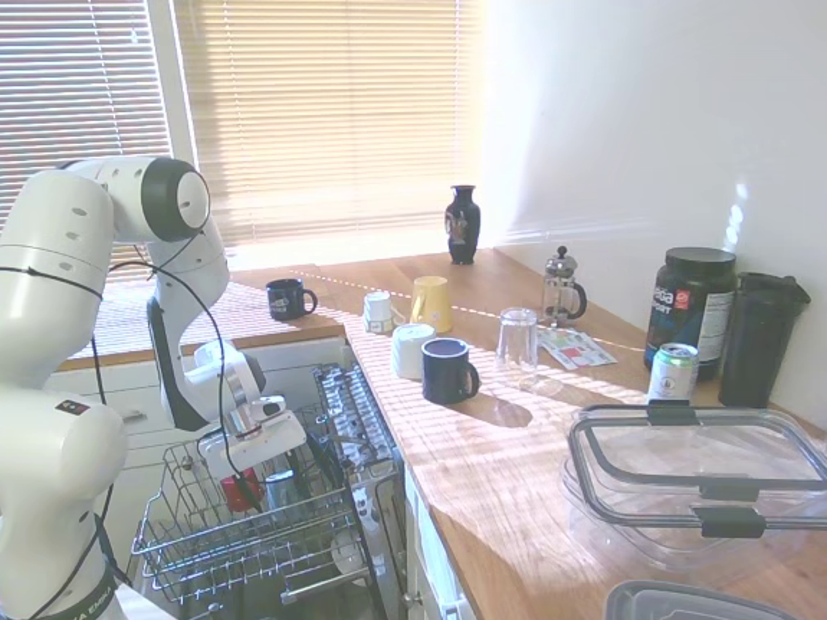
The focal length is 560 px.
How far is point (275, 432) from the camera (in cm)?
111.8
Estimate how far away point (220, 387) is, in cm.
97.3
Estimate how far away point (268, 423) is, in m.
1.104
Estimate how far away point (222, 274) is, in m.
0.871
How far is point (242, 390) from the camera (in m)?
0.989
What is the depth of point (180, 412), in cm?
94.4
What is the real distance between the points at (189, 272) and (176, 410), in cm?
25.0
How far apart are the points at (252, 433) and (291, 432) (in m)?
0.076
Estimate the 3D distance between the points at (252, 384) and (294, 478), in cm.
24.9
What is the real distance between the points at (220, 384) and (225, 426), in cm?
14.6
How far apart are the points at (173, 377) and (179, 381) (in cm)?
1.3
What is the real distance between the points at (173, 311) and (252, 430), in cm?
32.6
